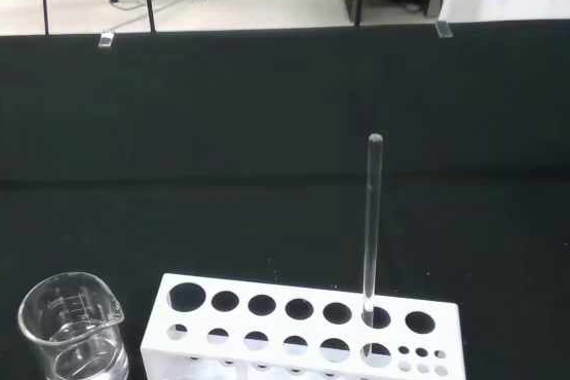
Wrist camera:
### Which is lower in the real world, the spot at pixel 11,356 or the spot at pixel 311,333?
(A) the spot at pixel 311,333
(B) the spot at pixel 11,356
B

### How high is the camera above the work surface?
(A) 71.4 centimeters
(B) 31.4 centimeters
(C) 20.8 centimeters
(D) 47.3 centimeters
D

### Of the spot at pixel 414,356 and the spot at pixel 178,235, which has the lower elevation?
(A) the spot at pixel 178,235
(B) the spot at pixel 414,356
A

